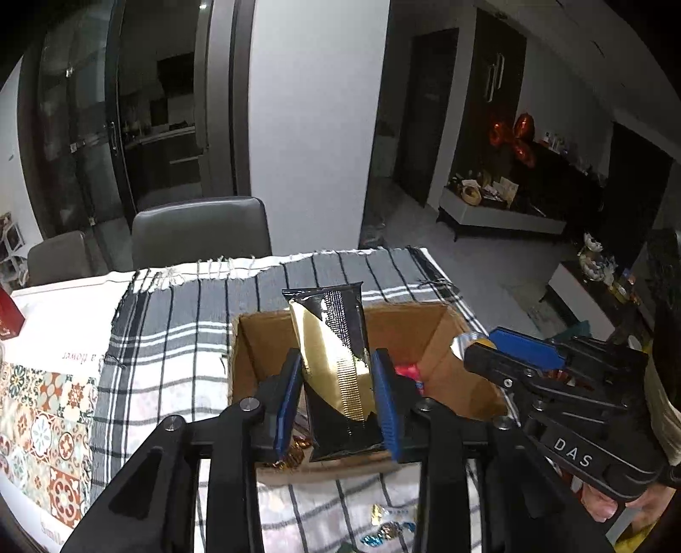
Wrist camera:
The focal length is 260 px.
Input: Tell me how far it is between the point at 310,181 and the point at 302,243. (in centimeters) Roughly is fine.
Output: 37
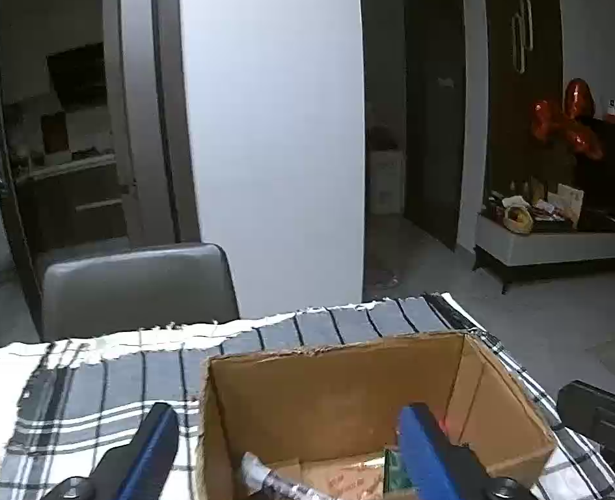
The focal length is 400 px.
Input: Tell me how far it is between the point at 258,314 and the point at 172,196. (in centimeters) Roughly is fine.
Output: 55
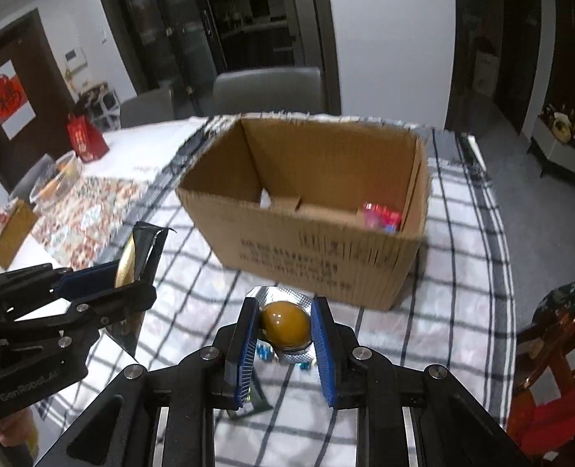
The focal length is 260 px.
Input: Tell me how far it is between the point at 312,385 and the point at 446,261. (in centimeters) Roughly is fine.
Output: 23
